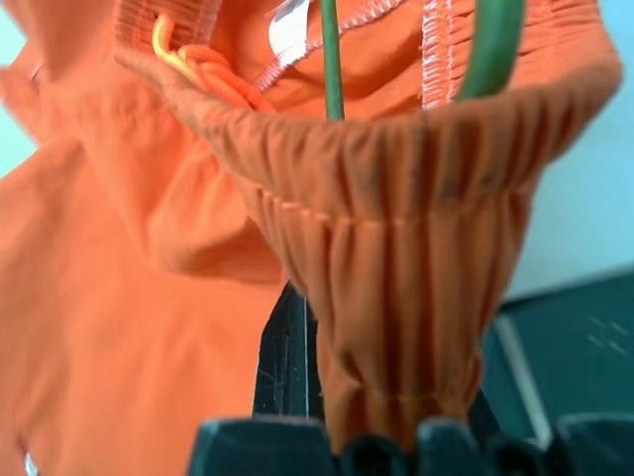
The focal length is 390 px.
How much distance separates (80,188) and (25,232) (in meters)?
0.048

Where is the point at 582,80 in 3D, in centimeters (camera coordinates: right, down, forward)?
(6.0, -3.4, 8.7)

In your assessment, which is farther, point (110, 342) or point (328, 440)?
point (110, 342)

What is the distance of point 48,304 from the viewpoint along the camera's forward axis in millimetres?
240

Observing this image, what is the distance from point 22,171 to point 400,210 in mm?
275

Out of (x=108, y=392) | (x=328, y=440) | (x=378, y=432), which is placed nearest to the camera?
(x=328, y=440)

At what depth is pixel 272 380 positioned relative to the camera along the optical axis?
2.66 inches

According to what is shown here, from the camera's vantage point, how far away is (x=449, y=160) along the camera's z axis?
3.03 inches

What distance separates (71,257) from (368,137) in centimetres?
23.3

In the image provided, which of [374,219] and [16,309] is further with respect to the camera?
[16,309]

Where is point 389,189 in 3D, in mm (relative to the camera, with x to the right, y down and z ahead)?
(15, -9, 79)

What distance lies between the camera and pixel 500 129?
0.078m

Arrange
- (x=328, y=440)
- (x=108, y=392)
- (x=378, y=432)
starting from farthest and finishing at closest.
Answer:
(x=108, y=392) > (x=378, y=432) > (x=328, y=440)

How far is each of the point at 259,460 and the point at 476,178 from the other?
65 mm

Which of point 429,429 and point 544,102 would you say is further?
point 544,102

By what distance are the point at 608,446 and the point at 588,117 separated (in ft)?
0.228

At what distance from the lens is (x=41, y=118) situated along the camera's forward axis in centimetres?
26.7

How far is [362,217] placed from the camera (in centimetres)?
8.2

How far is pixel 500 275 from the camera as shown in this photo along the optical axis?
0.286 ft

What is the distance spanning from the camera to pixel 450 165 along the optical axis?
7.7 centimetres

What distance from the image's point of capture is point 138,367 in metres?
0.212

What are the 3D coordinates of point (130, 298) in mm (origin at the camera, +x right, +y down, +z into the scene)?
(-104, 38, 221)

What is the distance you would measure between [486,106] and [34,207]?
0.274m
